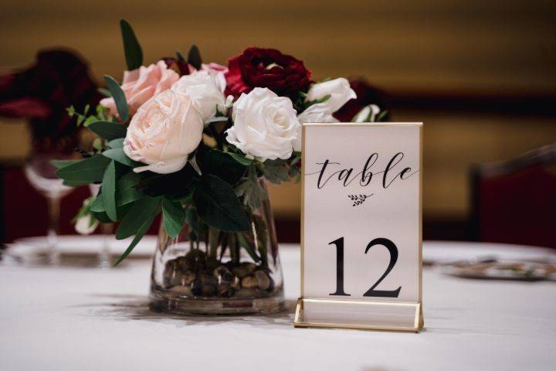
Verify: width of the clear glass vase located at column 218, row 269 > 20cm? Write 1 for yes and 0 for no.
0
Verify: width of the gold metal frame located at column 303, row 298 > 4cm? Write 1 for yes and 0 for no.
1
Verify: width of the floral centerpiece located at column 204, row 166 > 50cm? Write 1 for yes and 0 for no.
0
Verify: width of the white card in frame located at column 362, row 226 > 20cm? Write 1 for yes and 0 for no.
0
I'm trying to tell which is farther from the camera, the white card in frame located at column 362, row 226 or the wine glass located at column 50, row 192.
the wine glass
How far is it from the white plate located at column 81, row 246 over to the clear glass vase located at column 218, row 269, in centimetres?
66.8cm
